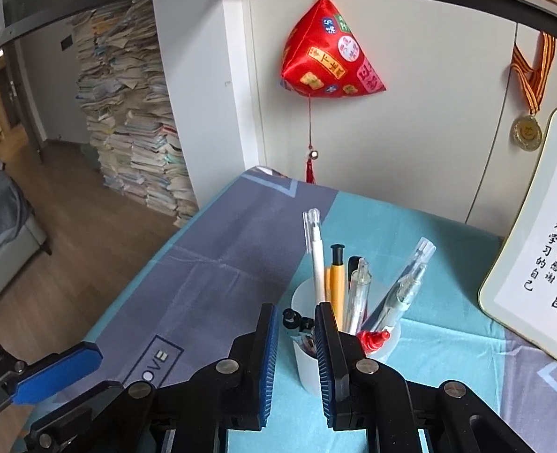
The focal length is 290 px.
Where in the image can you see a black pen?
[297,321]

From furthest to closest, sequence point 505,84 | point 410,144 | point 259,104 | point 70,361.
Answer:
1. point 259,104
2. point 410,144
3. point 505,84
4. point 70,361

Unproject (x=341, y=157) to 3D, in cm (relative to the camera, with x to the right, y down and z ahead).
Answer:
(13.9, -15.5, 62.7)

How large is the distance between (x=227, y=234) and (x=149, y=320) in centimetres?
15.1

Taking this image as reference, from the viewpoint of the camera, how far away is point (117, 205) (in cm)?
137.5

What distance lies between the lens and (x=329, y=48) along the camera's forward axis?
38.5cm

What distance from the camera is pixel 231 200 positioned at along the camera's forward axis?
432 millimetres

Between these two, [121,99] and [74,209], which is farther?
[74,209]

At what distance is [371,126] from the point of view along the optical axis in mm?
540

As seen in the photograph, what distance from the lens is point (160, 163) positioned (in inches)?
41.79

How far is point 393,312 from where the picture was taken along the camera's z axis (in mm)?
159

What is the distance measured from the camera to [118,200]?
141.1 cm

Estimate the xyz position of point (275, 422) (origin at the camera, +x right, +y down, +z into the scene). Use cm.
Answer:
(-0.5, 16.4, 20.2)

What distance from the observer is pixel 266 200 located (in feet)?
1.399

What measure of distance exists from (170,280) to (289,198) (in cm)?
20.6

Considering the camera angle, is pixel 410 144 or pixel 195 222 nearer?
pixel 195 222

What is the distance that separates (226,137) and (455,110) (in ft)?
1.690

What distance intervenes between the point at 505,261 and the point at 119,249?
1.301 meters
